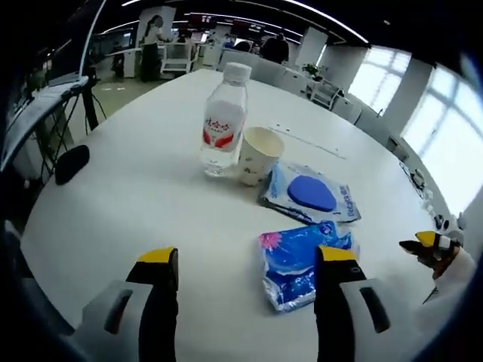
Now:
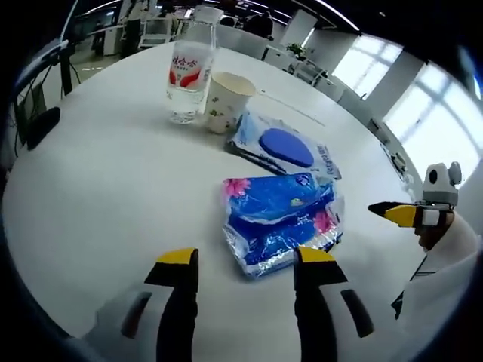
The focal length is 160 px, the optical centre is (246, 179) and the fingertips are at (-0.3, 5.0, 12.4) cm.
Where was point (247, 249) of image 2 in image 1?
[279, 292]
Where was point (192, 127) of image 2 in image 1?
[226, 180]
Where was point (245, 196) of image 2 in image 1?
[278, 248]
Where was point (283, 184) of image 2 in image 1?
[309, 234]
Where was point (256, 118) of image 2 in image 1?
[284, 167]
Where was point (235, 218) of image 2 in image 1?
[271, 272]
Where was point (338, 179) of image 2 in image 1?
[358, 219]
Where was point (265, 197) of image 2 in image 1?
[294, 248]
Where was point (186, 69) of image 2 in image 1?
[220, 132]
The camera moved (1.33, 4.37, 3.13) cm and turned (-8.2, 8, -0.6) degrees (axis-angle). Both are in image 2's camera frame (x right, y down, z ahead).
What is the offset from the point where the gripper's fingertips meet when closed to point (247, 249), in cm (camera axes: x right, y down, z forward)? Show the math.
Match in image 1: (279, 292)
Lens distortion: too large to triangulate
Depth by eye ≈ 12.9 cm
Right of the camera ≈ 0.1 cm
Down from the camera ≈ 6.0 cm
Offset = (right, down, depth) - fingertips = (0.1, 6.0, 12.9) - (-0.3, 5.0, 12.4) = (0.4, 1.0, 0.5) cm
Is that point where the fingertips would close? yes
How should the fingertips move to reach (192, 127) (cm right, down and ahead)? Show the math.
Match in image 1: (226, 180)
Lens distortion: too large to triangulate
Depth by eye ≈ 22.6 cm
Right of the camera ≈ -8.3 cm
Down from the camera ≈ -8.1 cm
Offset = (right, down, depth) - fingertips = (-8.3, -8.1, 22.6) - (-0.3, 5.0, 12.4) = (-8.0, -13.1, 10.2) cm
Is that point where the fingertips would close? no
